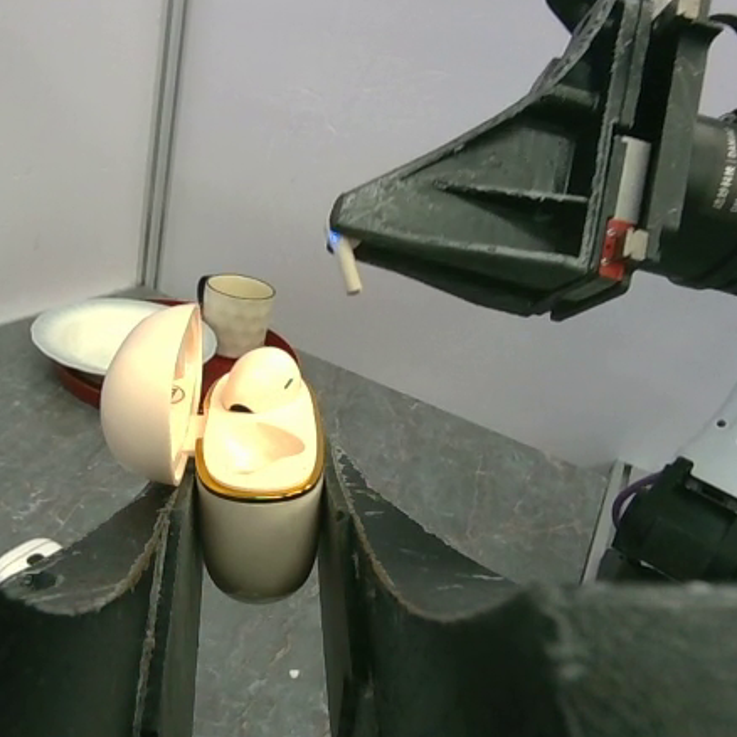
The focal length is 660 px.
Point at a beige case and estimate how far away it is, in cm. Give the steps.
Location: (256, 460)
Opposite edges: (137, 328), (315, 551)
Size in pixels = √((315 - 137)² + (551 - 328)²) = 285 px
Actual size ≈ 5.1 cm
Depth = focal length × actual size / size in pixels = 660 × 5.1 / 285 = 11.8 cm
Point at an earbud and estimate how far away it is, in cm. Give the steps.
Location: (265, 381)
Opposite edges: (227, 380), (300, 380)
Size in pixels = 300 - 227 = 73 px
Actual size ≈ 1.5 cm
Depth = focal length × actual size / size in pixels = 660 × 1.5 / 73 = 13.6 cm
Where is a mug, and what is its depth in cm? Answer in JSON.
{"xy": [234, 300], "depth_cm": 79.9}
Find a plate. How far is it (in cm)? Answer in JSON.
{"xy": [81, 337], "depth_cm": 77.5}
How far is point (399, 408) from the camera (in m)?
0.814
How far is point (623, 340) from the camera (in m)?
0.740
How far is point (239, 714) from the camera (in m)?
0.406
